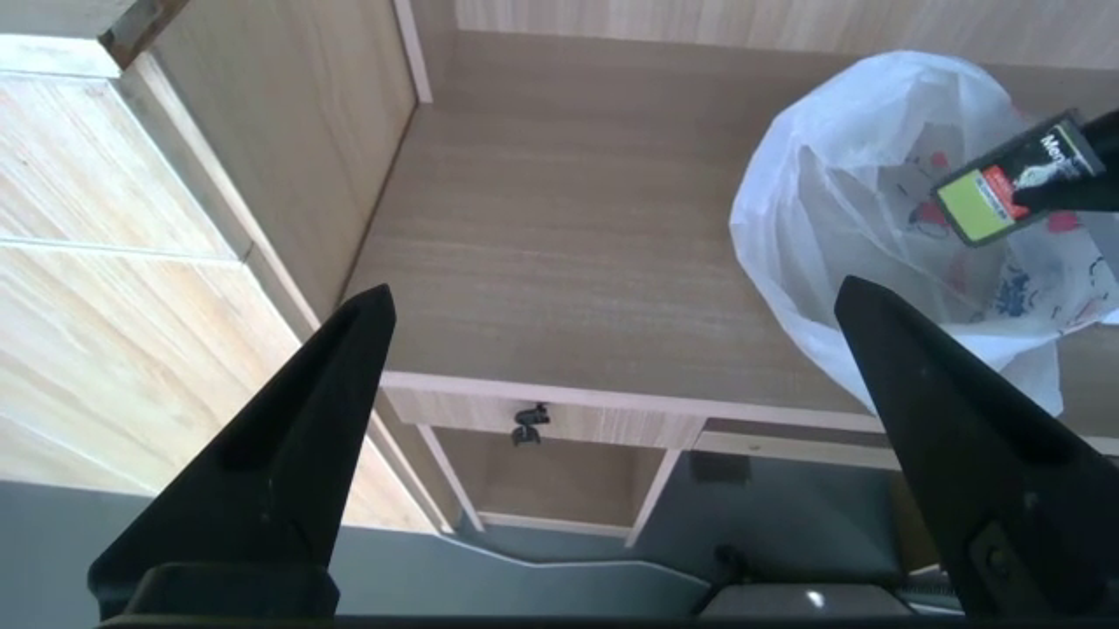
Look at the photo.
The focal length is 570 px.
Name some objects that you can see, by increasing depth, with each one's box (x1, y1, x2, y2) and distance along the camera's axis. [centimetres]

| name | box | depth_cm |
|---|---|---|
| light wooden cabinet | [0, 0, 1119, 543] | 54.6 |
| white plastic bag | [731, 52, 1119, 416] | 55.0 |

